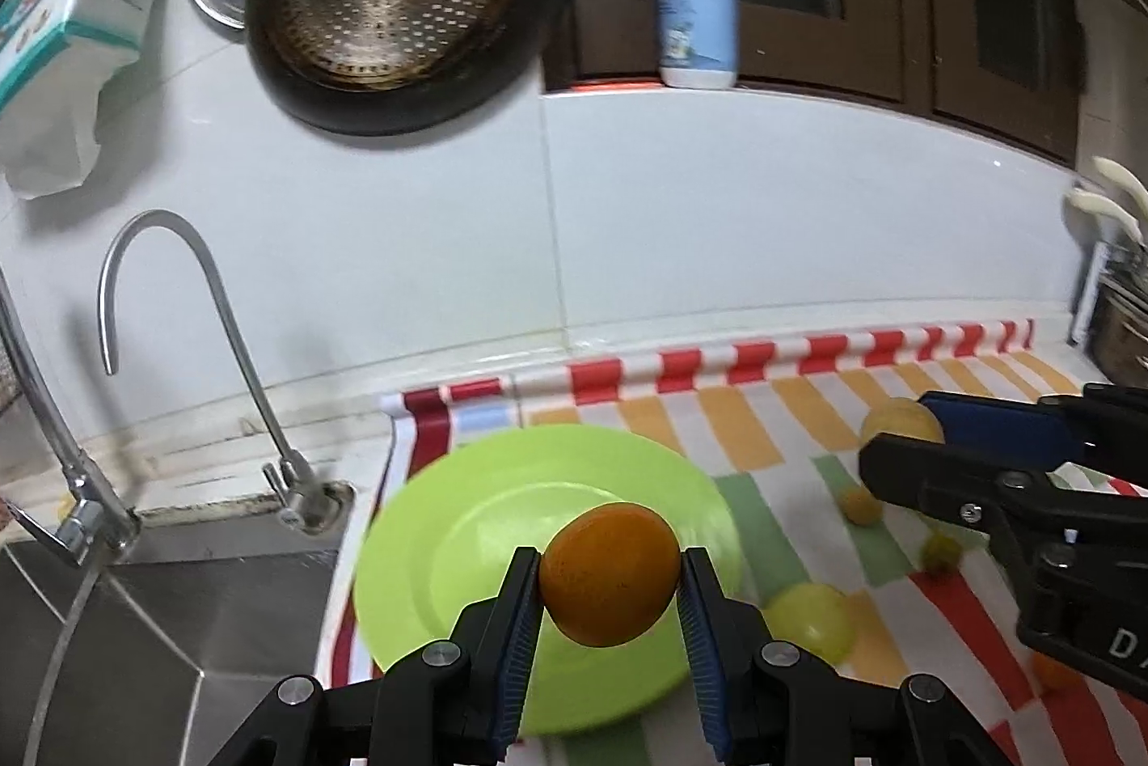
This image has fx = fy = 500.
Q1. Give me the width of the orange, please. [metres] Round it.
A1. 0.04

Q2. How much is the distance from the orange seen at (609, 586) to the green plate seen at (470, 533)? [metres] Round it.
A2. 0.21

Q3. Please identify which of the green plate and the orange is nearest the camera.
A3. orange

